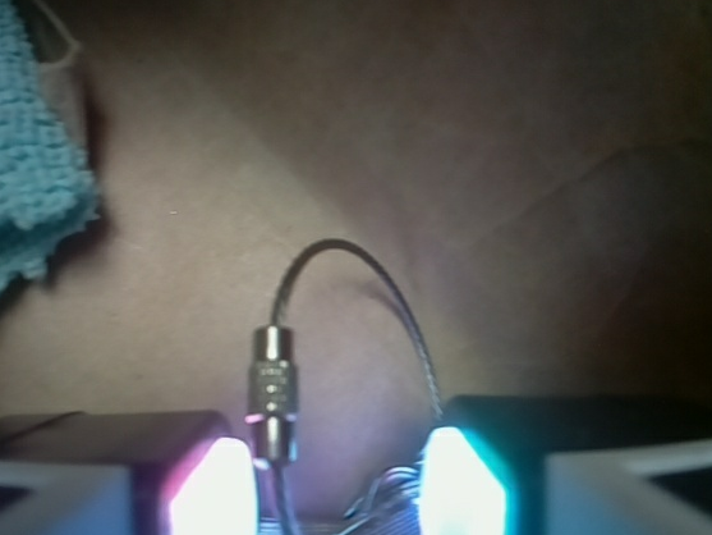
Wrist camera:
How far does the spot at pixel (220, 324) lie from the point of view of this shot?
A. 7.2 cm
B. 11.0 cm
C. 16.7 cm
A
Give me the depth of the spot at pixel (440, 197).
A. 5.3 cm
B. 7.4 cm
B
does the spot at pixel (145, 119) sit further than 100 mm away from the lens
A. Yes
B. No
B
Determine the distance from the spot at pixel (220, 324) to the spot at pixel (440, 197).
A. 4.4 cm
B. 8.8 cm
A
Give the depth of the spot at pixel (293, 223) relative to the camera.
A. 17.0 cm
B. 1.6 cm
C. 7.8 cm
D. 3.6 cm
C
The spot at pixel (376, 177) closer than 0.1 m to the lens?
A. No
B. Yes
B
